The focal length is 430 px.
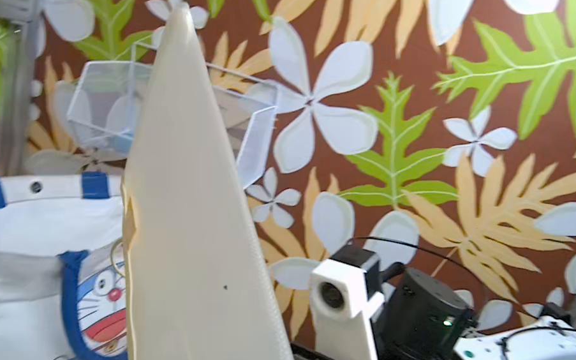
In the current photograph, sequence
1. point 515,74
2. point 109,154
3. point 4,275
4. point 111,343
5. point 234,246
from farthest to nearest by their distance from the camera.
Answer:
point 109,154
point 515,74
point 111,343
point 4,275
point 234,246

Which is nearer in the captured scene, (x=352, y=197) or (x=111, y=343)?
(x=111, y=343)

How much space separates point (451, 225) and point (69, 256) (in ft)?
1.788

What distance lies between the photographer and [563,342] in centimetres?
45.0

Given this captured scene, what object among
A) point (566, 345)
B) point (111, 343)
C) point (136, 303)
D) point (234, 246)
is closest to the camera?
point (234, 246)

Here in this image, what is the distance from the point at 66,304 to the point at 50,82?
1.681 ft

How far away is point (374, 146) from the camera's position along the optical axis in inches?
27.14

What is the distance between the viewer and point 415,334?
1.086 ft

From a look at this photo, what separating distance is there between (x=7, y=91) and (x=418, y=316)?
0.797 meters

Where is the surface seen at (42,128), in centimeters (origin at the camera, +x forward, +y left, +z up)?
(83.7, 45.3, 8.3)

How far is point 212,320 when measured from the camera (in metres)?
0.129

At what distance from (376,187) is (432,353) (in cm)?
38.7

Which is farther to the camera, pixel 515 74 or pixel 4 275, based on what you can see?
pixel 515 74

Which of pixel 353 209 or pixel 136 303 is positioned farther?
pixel 353 209

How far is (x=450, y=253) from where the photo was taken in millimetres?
689

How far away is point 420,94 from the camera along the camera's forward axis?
660 millimetres

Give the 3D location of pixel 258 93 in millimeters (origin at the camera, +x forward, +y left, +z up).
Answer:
(720, 45, 126)

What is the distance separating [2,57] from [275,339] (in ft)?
2.813

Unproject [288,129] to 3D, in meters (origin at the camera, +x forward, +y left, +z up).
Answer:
(0.718, -0.003, 0.073)

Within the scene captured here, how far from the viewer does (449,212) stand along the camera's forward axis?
0.679 metres

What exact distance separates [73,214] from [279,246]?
327mm

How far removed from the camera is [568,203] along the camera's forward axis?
63.4 cm

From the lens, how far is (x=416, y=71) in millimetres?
657
